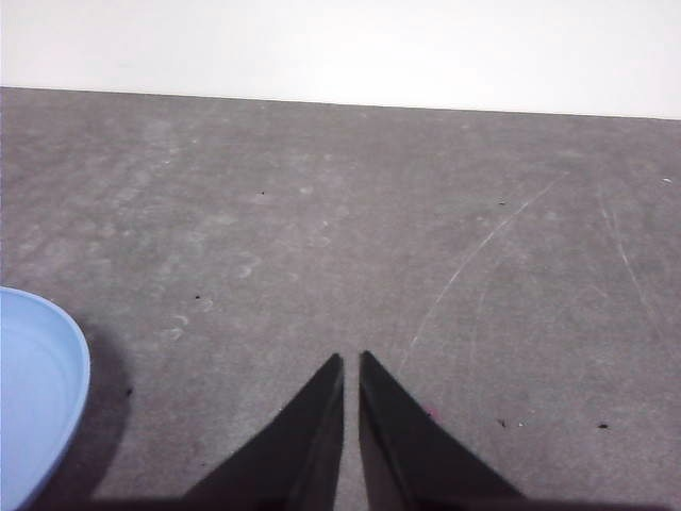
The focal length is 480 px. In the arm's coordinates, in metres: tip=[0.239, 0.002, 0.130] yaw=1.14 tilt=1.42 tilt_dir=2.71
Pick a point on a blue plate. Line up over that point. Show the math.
Blue plate: pixel (38, 394)
Where the gripper would land: below the image
Error right in the image ≈ -0.163 m
Error up in the image ≈ 0.090 m
Image right, in the arm's axes = (cos(yaw), sin(yaw)) = (cos(1.14), sin(1.14)) = (0.418, 0.909)
Image up, in the arm's axes = (-sin(yaw), cos(yaw)) = (-0.909, 0.418)
Move = error right × image right + error up × image up = -0.163 × (0.418, 0.909) + 0.090 × (-0.909, 0.418) = (-0.150, -0.111) m
Target = tip + move = (0.239, 0.002) + (-0.150, -0.111) = (0.089, -0.109) m
Distance to move = √((-0.150)² + (-0.111)²) = 0.187 m
Already lined up (within 0.02 m)? 0.187 ≥ 0.02, so no
